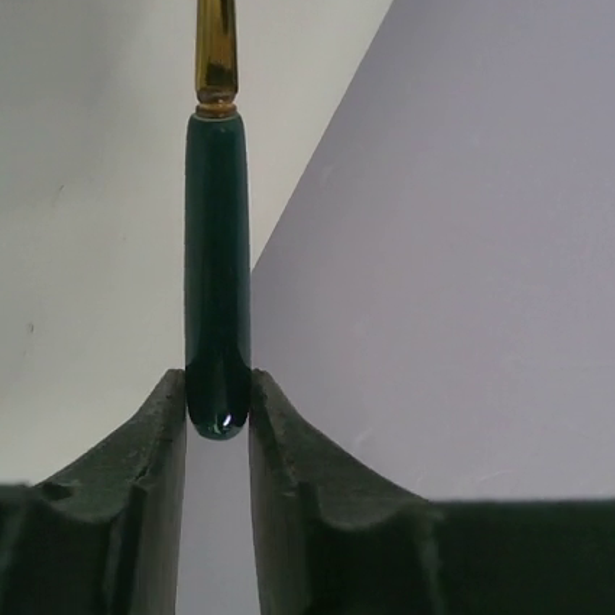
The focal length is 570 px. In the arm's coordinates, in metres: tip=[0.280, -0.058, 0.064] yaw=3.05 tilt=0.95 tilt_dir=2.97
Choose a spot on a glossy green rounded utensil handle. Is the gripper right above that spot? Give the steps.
Glossy green rounded utensil handle: pixel (217, 371)
Going straight down, the gripper lands at: (45, 269)
Offset right in the image ≈ -0.007 m, after correcting for the viewing angle (in raw pixels, the point is right of the landing spot)
Offset up in the image ≈ 0.019 m, after correcting for the viewing angle (in raw pixels, the point is below the landing spot)
Image right, in the arm's axes = (cos(yaw), sin(yaw)) = (cos(3.05), sin(3.05)) = (-0.996, 0.091)
Image up, in the arm's axes = (-sin(yaw), cos(yaw)) = (-0.091, -0.996)
Move = offset right × image right + offset up × image up = -0.007 × (-0.996, 0.091) + 0.019 × (-0.091, -0.996) = (0.005, -0.020) m
Target = tip + move = (0.280, -0.058) + (0.005, -0.020) = (0.285, -0.078) m
Length of the move = √(0.005² + (-0.020)²) = 0.021 m
Lined up (within 0.02 m)? 0.021 ≥ 0.02, so no
